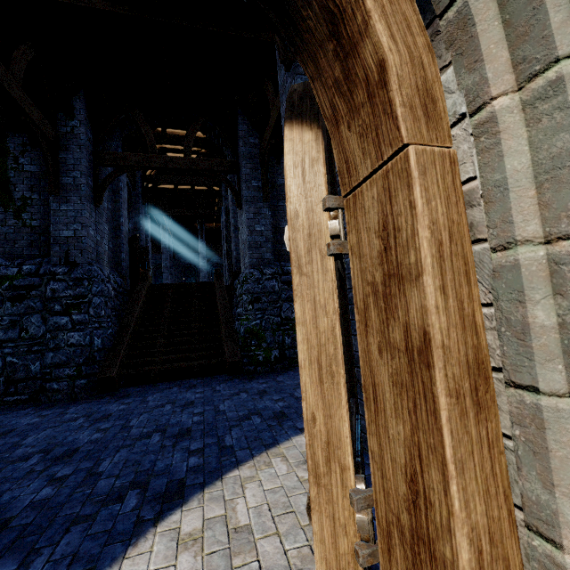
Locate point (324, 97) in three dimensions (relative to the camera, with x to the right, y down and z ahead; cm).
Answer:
(16, -77, 117)

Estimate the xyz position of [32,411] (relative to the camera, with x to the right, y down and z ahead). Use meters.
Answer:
(-5.35, 2.69, 6.04)

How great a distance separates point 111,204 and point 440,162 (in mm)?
13087

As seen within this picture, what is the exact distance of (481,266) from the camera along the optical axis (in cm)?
82

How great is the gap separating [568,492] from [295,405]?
4807 mm

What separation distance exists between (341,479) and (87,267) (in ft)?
28.6

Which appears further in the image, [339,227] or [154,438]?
[154,438]

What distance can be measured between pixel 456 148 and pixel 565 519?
3.23 feet

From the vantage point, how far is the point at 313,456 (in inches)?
48.0

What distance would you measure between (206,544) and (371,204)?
2686 millimetres

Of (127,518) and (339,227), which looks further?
(127,518)

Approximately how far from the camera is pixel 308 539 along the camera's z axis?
2135mm

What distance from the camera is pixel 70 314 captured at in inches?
287

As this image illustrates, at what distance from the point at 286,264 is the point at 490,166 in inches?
340

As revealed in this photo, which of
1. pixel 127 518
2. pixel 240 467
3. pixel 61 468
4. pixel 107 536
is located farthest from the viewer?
pixel 61 468

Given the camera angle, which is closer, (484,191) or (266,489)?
(484,191)

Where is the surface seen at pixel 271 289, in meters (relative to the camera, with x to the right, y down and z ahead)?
(-0.42, 0.15, 8.77)

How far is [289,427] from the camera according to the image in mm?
4180

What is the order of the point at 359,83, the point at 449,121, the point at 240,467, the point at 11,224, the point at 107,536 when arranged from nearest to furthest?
the point at 449,121 < the point at 359,83 < the point at 107,536 < the point at 240,467 < the point at 11,224

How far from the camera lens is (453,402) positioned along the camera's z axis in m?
0.76

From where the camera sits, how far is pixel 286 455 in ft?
11.1

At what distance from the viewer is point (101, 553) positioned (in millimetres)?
2154

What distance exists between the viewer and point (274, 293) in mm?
8805
